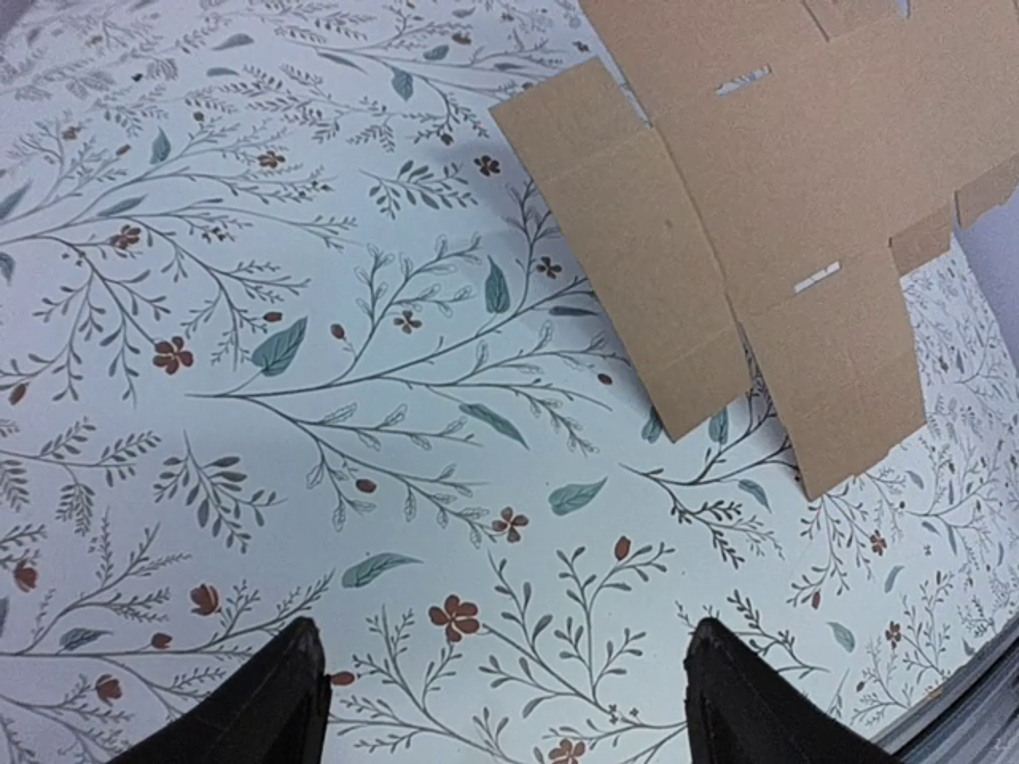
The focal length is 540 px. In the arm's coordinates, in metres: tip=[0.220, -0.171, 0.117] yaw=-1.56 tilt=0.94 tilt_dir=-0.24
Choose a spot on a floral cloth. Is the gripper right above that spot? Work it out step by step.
Floral cloth: at (316, 374)
Where the gripper would land: (410, 637)
Error right in the image ≈ -0.048 m
Error up in the image ≈ 0.107 m
Image right, in the arm's axes = (cos(yaw), sin(yaw)) = (cos(-1.56), sin(-1.56)) = (0.011, -1.000)
Image up, in the arm's axes = (-sin(yaw), cos(yaw)) = (1.000, 0.011)
Move = error right · image right + error up · image up = -0.048 · (0.011, -1.000) + 0.107 · (1.000, 0.011) = (0.106, 0.049) m
Target = tip + move = (0.220, -0.171) + (0.106, 0.049) = (0.326, -0.122) m
Length of the move = √(0.106² + 0.049²) = 0.117 m
Lined up (within 0.02 m)? 0.117 ≥ 0.02, so no
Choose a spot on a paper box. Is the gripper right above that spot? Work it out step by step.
Paper box: at (819, 139)
Where the gripper would land: (410, 637)
Error right in the image ≈ 0.143 m
Error up in the image ≈ 0.190 m
Image right, in the arm's axes = (cos(yaw), sin(yaw)) = (cos(-1.56), sin(-1.56)) = (0.011, -1.000)
Image up, in the arm's axes = (-sin(yaw), cos(yaw)) = (1.000, 0.011)
Move = error right · image right + error up · image up = 0.143 · (0.011, -1.000) + 0.190 · (1.000, 0.011) = (0.192, -0.141) m
Target = tip + move = (0.220, -0.171) + (0.192, -0.141) = (0.412, -0.312) m
Length of the move = √(0.192² + (-0.141)²) = 0.238 m
Lined up (within 0.02 m)? 0.238 ≥ 0.02, so no
